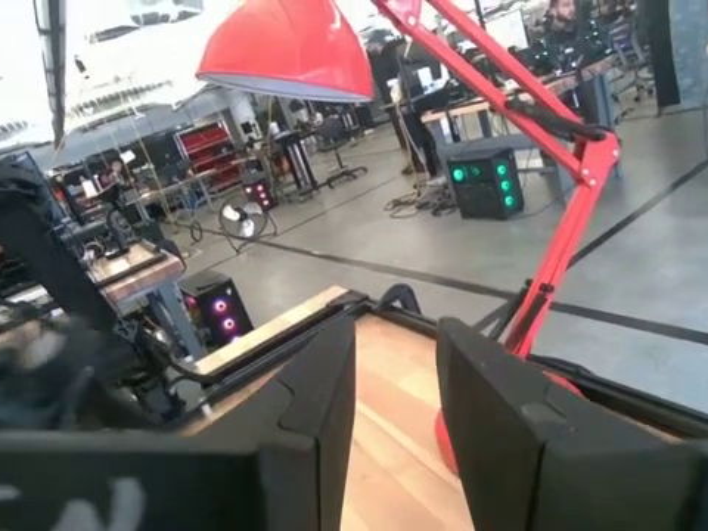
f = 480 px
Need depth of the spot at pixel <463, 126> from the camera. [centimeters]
It's 388.5 centimeters away.
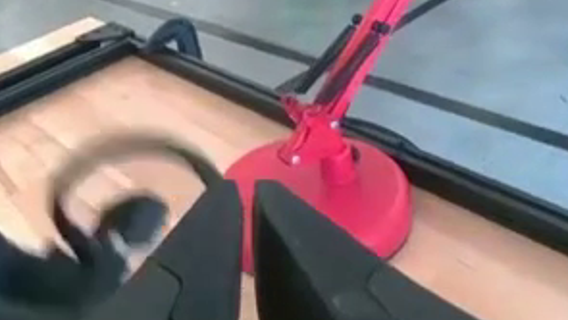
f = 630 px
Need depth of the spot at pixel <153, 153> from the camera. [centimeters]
It's 58.9 centimeters away.
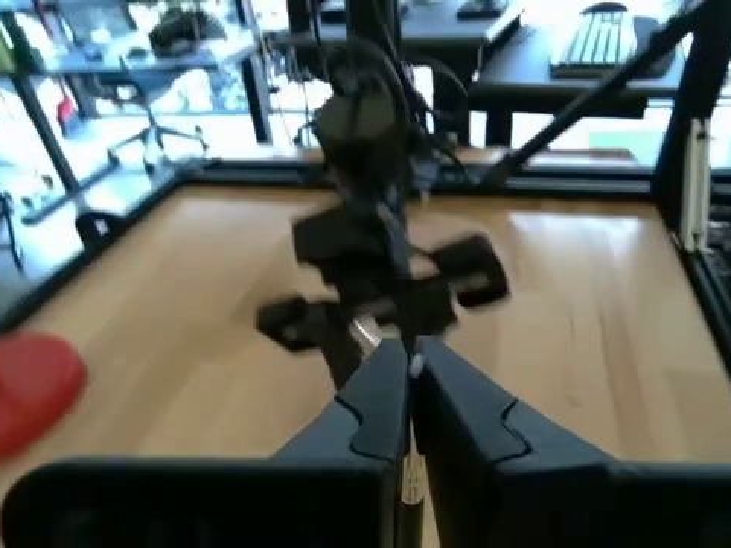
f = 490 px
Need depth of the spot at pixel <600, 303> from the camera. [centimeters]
It's 51.8 centimeters away.
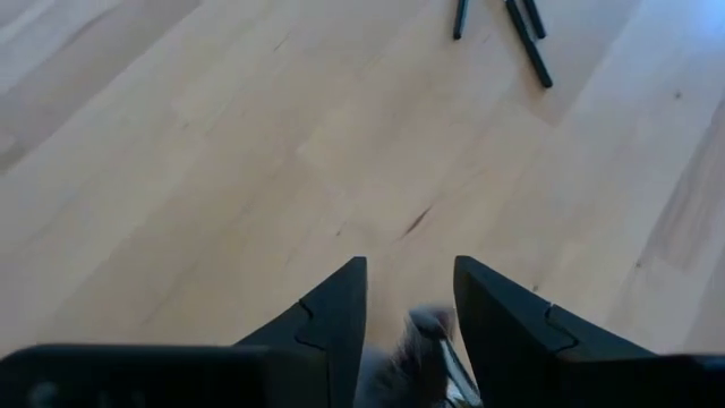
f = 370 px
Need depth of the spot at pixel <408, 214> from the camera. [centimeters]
It's 25.5 centimeters away.
